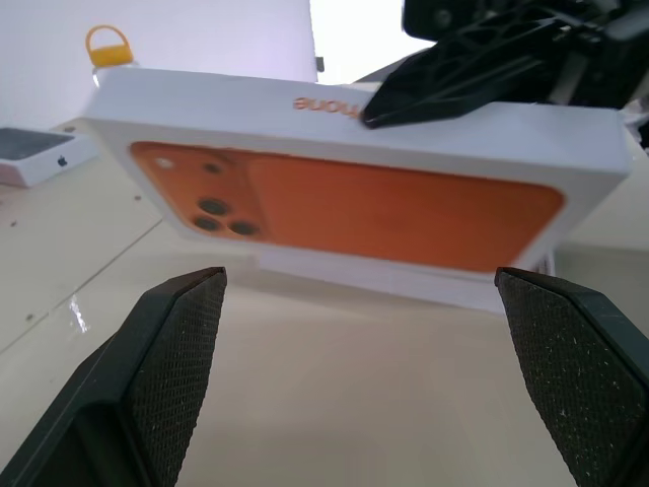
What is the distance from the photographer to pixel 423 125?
0.127 meters

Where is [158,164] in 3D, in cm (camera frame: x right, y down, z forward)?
(-7.2, -3.6, 17.5)

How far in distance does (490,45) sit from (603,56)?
35mm

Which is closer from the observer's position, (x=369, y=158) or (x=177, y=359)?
(x=177, y=359)

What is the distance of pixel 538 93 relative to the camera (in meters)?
0.140

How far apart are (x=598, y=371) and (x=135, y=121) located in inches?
6.31

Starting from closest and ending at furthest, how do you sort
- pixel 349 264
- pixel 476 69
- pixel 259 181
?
pixel 476 69
pixel 259 181
pixel 349 264

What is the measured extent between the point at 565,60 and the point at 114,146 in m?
0.174

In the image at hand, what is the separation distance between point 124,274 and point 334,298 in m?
0.149

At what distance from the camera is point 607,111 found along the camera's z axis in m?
0.132

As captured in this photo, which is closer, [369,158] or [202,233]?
[369,158]

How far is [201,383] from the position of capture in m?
0.084

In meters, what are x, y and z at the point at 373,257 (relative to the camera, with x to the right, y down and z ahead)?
(0.027, 0.005, 0.211)

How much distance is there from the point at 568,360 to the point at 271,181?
0.412 ft

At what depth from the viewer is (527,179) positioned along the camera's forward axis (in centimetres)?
13.2

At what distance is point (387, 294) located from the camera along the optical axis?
0.743 feet

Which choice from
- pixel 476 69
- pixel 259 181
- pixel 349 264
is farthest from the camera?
pixel 349 264

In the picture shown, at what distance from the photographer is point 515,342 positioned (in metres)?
0.093

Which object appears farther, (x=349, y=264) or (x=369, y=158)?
(x=349, y=264)

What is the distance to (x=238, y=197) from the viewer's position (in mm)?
186

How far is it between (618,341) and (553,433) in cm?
2.6

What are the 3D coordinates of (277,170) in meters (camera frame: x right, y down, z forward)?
(-0.018, -0.030, 0.159)

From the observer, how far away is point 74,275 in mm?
281
